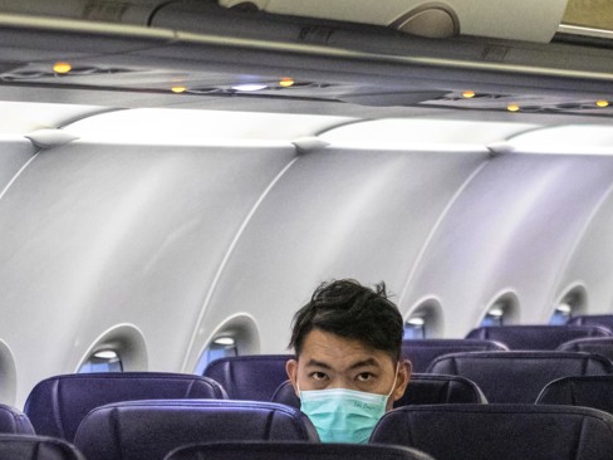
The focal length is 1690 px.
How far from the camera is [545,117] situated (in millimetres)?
10230

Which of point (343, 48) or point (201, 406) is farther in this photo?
point (343, 48)

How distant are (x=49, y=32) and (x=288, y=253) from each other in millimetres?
6368

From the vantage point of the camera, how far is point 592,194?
15.0 meters

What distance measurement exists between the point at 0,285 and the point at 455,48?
3037mm

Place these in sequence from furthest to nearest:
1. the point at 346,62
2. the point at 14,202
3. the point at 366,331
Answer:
the point at 14,202, the point at 346,62, the point at 366,331

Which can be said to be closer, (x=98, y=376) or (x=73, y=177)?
(x=98, y=376)

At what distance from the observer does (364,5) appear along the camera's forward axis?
5.42m

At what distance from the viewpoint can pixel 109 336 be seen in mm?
9343

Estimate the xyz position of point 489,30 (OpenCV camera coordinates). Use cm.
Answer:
(66, -72, 614)

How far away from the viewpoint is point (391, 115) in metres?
9.13

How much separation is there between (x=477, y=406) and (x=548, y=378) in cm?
224

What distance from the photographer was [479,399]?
540cm

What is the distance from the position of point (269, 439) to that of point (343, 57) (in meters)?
2.01

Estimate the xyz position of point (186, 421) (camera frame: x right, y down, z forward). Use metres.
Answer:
(-0.31, 0.50, 4.36)

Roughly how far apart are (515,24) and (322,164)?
433cm

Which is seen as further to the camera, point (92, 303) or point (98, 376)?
point (92, 303)

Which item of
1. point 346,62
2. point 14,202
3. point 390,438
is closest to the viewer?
point 390,438

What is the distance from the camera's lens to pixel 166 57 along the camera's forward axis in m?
5.49

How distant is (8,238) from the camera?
8.29 m

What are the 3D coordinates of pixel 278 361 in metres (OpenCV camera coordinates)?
(-0.11, 0.53, 6.82)

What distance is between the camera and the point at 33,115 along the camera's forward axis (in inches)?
305

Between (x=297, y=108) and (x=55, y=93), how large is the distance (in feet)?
5.91
